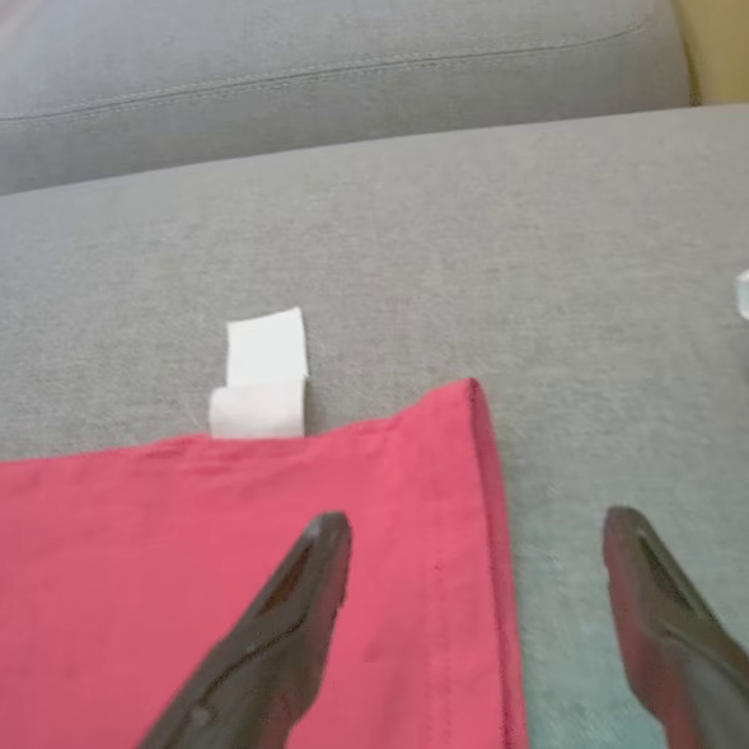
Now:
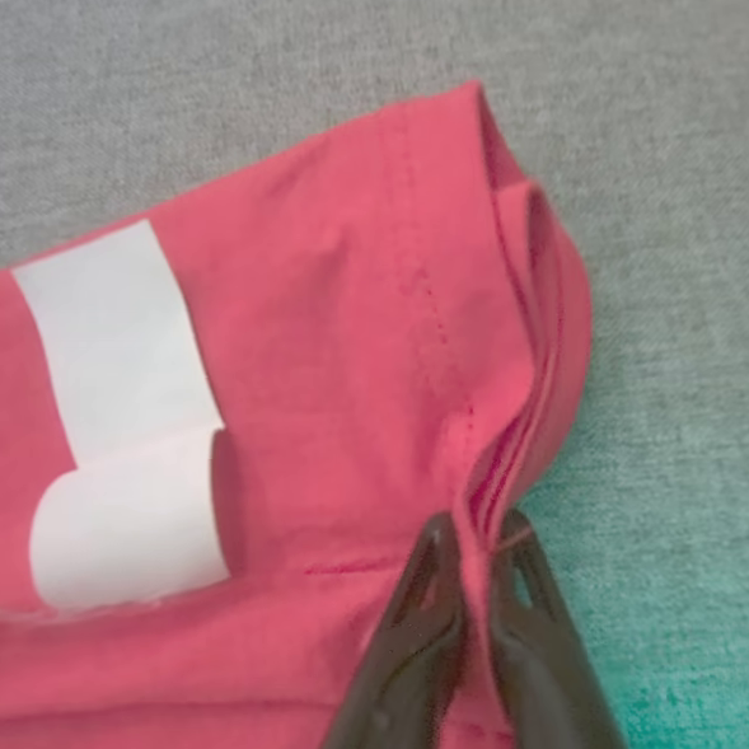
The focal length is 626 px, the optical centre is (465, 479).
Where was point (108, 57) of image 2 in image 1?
[221, 352]
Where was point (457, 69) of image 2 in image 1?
[447, 381]
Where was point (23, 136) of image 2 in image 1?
[155, 397]
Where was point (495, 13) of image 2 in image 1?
[475, 348]
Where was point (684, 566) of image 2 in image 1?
[577, 721]
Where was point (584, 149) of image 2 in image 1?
[525, 436]
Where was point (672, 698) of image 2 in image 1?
out of view
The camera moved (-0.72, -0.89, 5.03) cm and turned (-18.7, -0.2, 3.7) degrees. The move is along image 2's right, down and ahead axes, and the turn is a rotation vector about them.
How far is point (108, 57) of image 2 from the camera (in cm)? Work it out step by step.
In image 1: (221, 352)
Lens distortion: too large to triangulate
Depth by eye ~ 13.3 cm
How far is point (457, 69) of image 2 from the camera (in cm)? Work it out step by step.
In image 1: (447, 381)
Lens distortion: small
Corrected for the turn = (447, 381) rotated by (18.7, 0.2, -3.7) degrees = (433, 154)
Disparity in y = 154 - 69 = 85 px
Pixels from centre = 154 - 479 = -325 px
Depth = (focal length * move down - pixels from centre * move ahead) / disparity = (626 * (-0.89) - (-325) * 5.03) / 85 = (-557.14 - (-1634.75)) / 85 = 1077.61 / 85 = 12.7 cm
